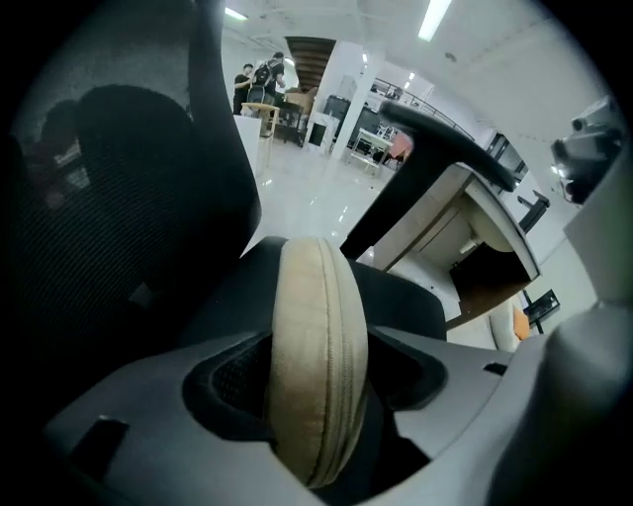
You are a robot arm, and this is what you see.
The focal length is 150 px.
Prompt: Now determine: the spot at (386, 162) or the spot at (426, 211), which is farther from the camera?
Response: spot at (386, 162)

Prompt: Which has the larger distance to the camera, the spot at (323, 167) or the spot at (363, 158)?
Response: spot at (363, 158)

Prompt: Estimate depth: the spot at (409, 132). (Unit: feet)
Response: 0.5

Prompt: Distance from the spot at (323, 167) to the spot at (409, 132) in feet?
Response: 8.0

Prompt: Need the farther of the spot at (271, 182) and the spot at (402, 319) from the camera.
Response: spot at (271, 182)

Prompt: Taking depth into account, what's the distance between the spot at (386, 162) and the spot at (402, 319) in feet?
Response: 12.7

